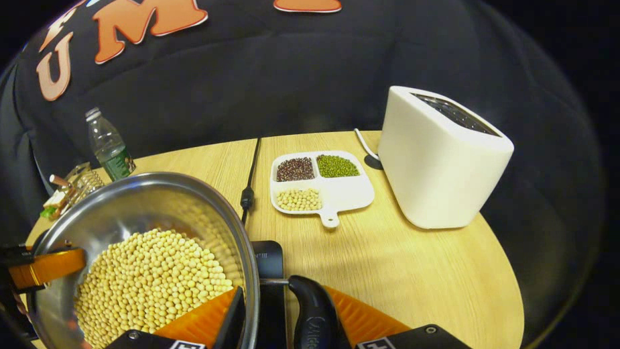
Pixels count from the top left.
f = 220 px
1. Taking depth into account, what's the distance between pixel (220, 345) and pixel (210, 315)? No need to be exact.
About 3 cm.
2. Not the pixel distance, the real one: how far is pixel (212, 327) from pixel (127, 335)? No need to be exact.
About 4 cm.
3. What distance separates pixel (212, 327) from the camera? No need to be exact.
About 7 cm.
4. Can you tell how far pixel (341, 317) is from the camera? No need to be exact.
About 9 cm.
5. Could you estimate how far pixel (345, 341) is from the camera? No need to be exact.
About 7 cm.
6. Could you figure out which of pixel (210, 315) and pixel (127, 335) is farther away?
Pixel (210, 315).
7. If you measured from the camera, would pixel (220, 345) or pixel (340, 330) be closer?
Pixel (220, 345).
